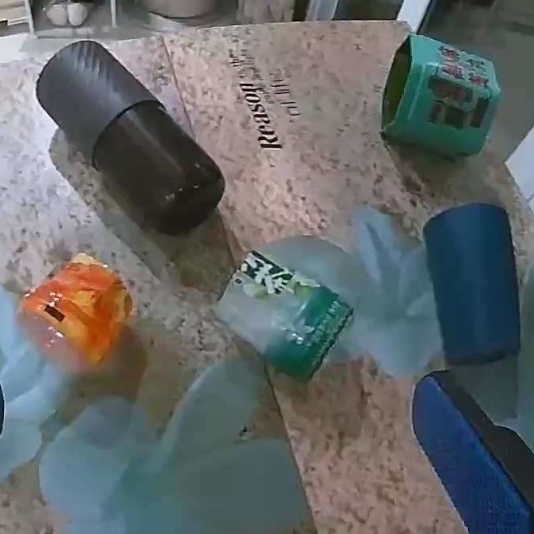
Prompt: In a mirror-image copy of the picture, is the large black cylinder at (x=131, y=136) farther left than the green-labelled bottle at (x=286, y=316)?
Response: No

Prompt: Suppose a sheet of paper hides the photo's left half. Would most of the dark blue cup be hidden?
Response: No

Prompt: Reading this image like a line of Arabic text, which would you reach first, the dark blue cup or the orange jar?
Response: The dark blue cup

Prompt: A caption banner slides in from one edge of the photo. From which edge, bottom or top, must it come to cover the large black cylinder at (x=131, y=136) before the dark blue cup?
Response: Top

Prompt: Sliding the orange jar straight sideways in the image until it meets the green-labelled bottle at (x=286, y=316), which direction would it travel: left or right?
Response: Right

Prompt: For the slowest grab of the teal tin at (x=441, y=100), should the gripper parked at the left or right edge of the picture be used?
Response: Left

